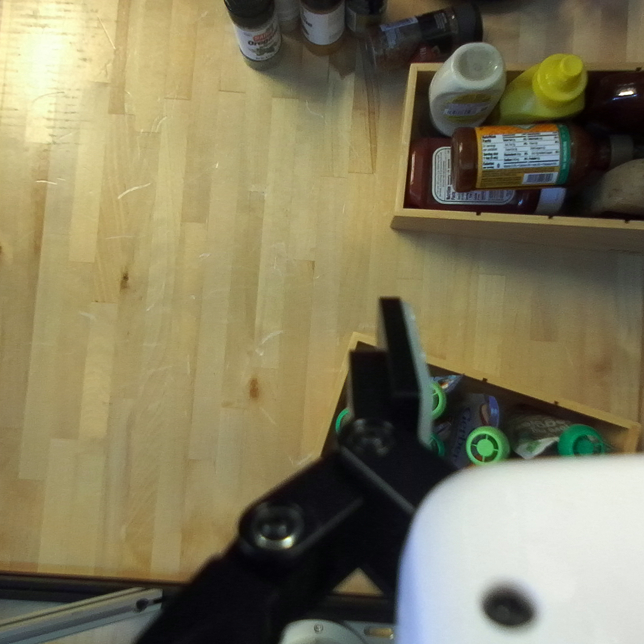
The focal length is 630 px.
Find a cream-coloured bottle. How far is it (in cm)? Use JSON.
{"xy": [466, 88], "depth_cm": 50.4}
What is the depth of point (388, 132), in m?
0.650
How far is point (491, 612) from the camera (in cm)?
7.1
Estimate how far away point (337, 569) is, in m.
0.111
